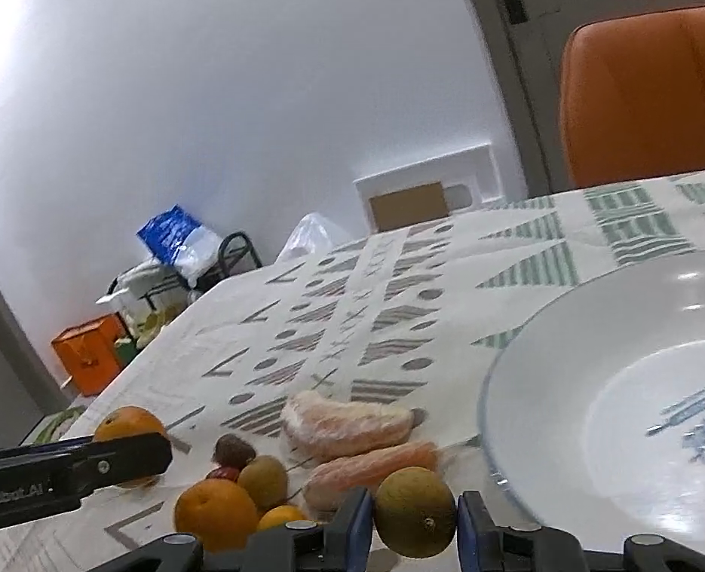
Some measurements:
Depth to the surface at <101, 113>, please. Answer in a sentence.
From the viewpoint of this photo, the surface at <101, 113> is 2.00 m away.
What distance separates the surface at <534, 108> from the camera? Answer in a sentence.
From the lens, the surface at <534, 108> is about 1.58 m away.
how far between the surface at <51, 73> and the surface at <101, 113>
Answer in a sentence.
Going straight from the surface at <51, 73> to the surface at <101, 113> covers 0.33 m.
